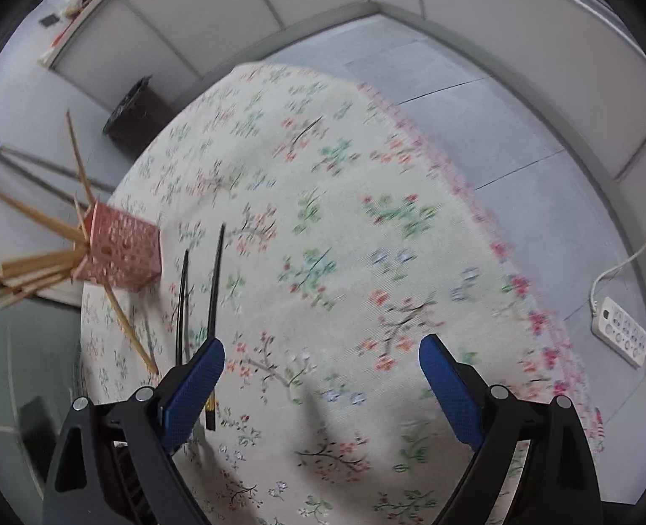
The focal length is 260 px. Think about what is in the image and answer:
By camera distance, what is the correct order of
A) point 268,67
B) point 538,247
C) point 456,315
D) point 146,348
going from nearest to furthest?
point 456,315 → point 146,348 → point 268,67 → point 538,247

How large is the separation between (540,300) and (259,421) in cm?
23.0

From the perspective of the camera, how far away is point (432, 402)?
0.14 m

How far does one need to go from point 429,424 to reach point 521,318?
91 mm

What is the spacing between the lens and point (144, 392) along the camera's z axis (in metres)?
0.06

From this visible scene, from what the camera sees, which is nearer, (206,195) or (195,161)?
(206,195)

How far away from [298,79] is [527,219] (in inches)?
17.82

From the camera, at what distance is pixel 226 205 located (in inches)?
9.88

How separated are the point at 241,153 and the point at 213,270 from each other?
130 mm

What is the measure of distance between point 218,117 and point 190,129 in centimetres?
5.5

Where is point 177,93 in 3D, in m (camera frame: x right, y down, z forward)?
(-0.630, -0.740, 0.822)

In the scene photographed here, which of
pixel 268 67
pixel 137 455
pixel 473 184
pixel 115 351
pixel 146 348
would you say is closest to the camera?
pixel 137 455

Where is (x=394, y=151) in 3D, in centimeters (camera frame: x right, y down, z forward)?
(6.0, -9.3, 19.8)

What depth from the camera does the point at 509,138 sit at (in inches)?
16.51

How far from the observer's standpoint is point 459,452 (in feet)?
0.40

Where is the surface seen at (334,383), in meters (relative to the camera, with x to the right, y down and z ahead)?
(0.008, 0.084, 0.166)

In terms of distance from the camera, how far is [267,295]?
0.20 metres

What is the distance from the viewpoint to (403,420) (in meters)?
0.14

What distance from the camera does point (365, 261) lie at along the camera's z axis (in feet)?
0.60

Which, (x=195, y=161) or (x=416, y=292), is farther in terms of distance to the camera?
(x=195, y=161)

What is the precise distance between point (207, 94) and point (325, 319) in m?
0.39

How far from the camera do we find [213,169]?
10.44 inches

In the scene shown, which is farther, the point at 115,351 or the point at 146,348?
the point at 115,351
